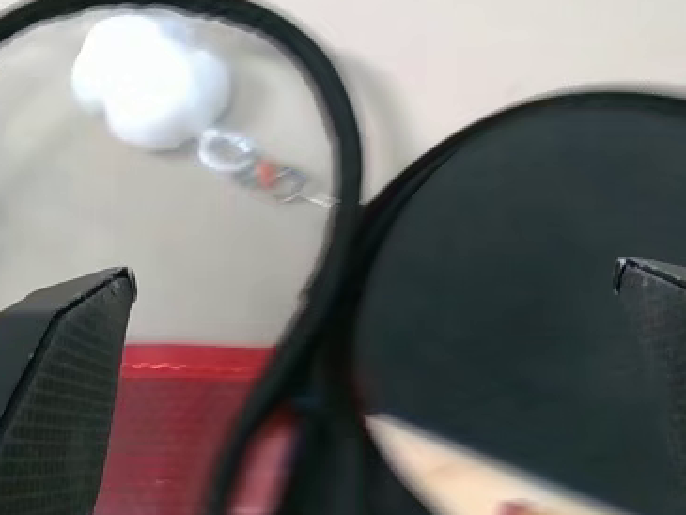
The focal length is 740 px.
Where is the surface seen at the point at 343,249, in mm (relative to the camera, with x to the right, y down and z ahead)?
(0, -3, 248)

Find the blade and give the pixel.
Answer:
[606,249]

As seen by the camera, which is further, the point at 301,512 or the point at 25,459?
the point at 301,512

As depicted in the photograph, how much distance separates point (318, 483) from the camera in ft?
0.673

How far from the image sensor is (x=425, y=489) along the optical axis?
20.4 centimetres

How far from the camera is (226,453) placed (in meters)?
0.210

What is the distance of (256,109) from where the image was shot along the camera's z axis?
1.009 ft

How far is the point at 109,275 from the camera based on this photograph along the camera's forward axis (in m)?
0.101

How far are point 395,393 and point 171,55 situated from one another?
0.531 feet

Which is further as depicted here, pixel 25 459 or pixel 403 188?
pixel 403 188

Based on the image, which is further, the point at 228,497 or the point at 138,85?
the point at 138,85

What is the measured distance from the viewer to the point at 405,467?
0.681 feet

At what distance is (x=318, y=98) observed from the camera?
299 millimetres

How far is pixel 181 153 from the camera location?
29.7 cm

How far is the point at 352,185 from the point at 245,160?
5.2cm

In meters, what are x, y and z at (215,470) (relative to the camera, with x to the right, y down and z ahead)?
(-0.036, 0.060, 0.209)

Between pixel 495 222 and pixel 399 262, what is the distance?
0.120 ft

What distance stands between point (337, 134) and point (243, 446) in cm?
12.4
